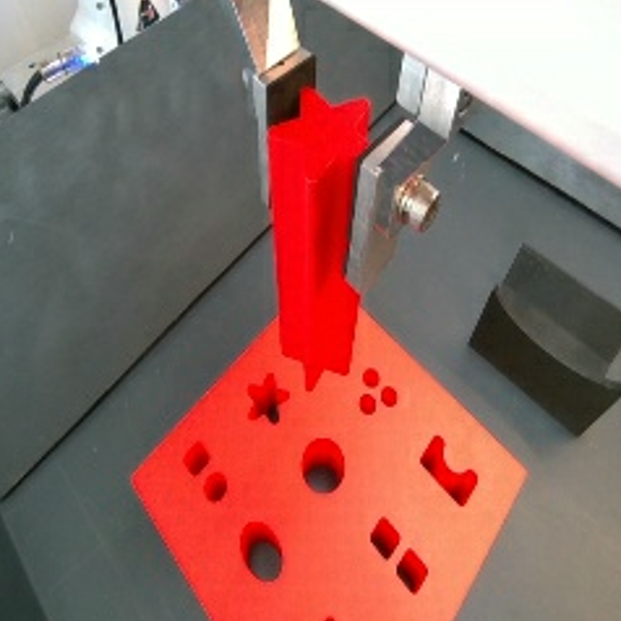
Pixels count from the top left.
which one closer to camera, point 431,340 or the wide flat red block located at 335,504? the wide flat red block located at 335,504
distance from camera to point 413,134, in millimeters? 113 millimeters
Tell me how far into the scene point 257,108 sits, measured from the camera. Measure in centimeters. 13 centimeters
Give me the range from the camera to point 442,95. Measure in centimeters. 10 centimeters
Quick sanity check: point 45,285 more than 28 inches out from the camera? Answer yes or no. no
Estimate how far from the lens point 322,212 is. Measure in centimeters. 13 centimeters
